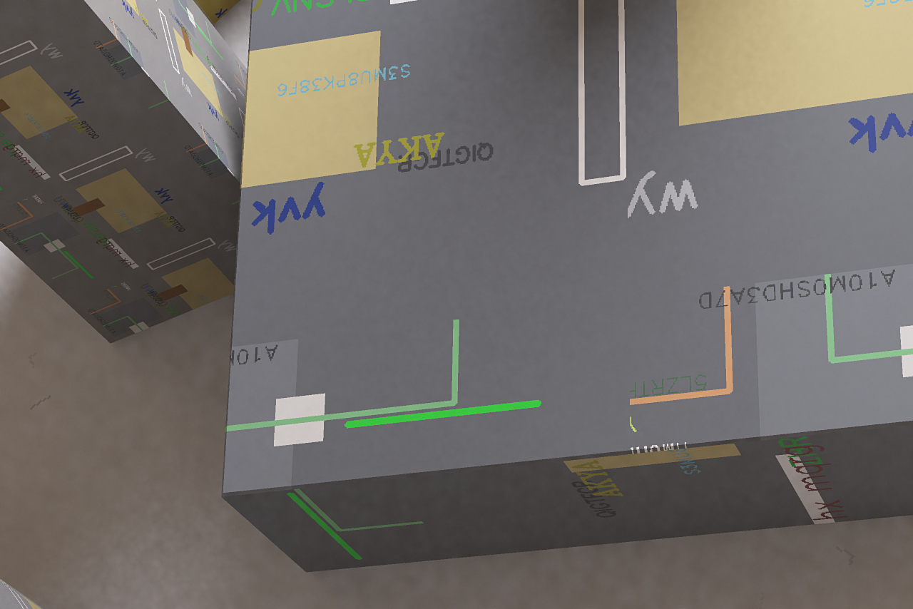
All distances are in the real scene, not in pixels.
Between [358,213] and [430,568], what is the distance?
0.347ft

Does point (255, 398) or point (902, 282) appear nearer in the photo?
point (902, 282)

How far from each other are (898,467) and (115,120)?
0.763 ft

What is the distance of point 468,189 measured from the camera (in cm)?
72.1

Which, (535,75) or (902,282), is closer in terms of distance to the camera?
(902,282)

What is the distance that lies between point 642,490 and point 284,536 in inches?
4.20

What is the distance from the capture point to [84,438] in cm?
80.6

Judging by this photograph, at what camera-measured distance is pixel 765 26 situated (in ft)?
2.338

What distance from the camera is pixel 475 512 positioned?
0.713 meters

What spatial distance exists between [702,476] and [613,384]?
0.034 m

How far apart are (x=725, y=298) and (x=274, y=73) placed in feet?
0.525

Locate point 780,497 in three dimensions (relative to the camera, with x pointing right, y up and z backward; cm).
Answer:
(8.7, -5.2, -69.9)

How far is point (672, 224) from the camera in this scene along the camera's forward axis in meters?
0.696

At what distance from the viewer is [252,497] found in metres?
0.706

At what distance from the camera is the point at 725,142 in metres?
0.701

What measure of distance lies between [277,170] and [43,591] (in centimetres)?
15.2

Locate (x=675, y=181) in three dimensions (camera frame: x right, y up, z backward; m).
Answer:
(0.059, 0.033, -0.701)

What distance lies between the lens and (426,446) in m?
0.692

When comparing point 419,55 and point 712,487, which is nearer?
point 712,487

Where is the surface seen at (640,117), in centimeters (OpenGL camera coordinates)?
(5.1, 5.1, -71.3)

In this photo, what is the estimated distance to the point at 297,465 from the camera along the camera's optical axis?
2.303 ft
